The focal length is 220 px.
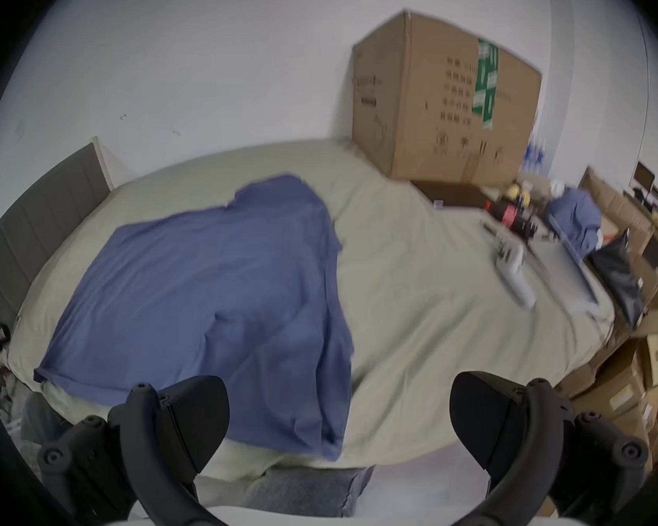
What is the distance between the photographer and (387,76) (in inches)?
17.20

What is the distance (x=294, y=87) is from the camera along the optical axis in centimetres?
83.7

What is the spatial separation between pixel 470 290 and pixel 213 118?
122.7cm

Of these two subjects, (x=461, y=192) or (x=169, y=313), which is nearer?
(x=169, y=313)

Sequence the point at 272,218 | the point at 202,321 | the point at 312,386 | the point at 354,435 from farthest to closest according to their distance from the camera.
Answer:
1. the point at 272,218
2. the point at 202,321
3. the point at 312,386
4. the point at 354,435

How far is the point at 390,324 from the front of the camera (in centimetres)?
28.0

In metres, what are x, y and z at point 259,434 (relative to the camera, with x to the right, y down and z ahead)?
(-0.075, 0.175, 0.177)

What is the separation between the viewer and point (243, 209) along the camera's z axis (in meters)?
0.484

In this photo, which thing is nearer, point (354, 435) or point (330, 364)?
point (354, 435)

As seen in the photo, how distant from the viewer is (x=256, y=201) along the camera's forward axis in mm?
506

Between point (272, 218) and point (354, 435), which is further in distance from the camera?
point (272, 218)

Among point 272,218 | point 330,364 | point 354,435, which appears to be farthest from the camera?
point 272,218

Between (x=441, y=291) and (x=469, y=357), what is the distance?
0.378ft

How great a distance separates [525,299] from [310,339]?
0.377m

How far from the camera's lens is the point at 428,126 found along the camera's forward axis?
50.0 cm

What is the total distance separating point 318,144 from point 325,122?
17.8 centimetres

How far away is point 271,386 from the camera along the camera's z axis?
219mm

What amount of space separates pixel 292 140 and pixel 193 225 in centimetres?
77.1

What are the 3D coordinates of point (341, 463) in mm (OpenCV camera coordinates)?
(9, 197, 160)

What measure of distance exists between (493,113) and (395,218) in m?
0.515

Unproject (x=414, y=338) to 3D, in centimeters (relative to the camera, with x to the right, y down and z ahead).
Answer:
(11.1, 9.8, 26.4)

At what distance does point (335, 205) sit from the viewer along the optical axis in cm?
50.0

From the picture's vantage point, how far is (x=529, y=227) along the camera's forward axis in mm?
420
